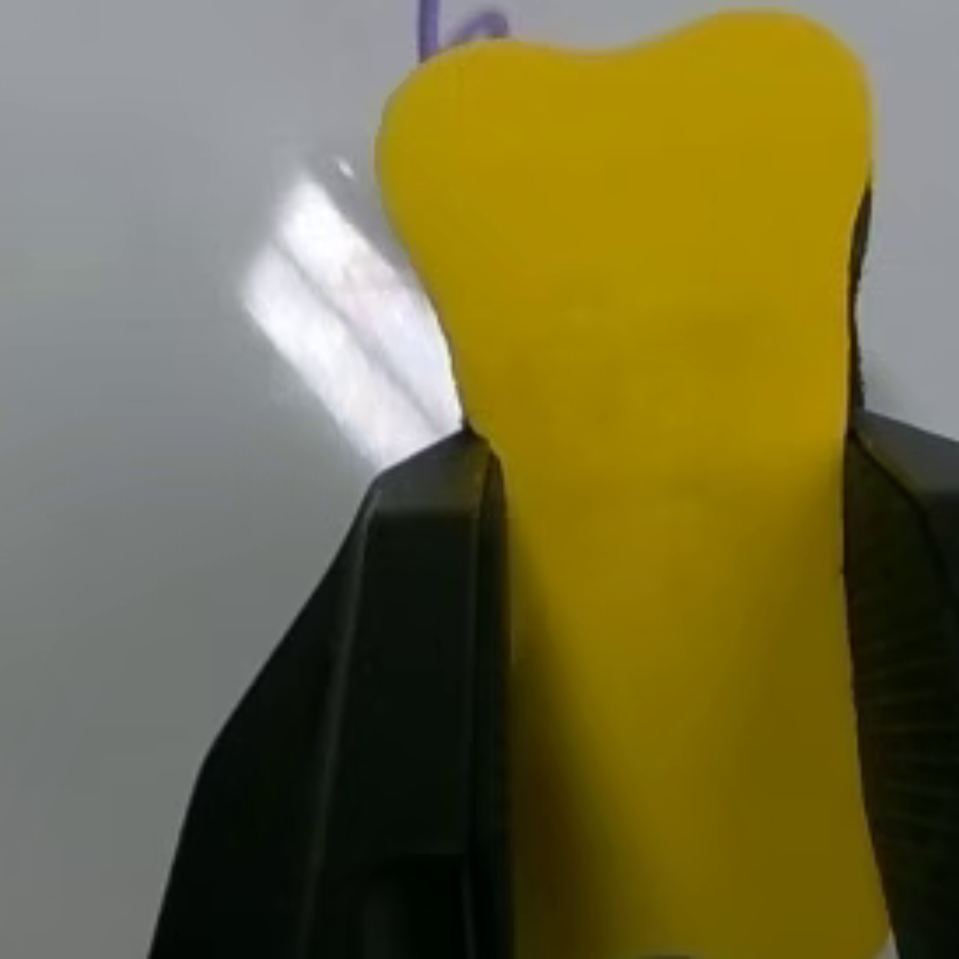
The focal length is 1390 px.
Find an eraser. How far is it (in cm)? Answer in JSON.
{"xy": [645, 460], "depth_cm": 9.5}
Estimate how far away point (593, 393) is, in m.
0.097
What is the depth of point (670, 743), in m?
0.093
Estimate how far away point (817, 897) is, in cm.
9.2
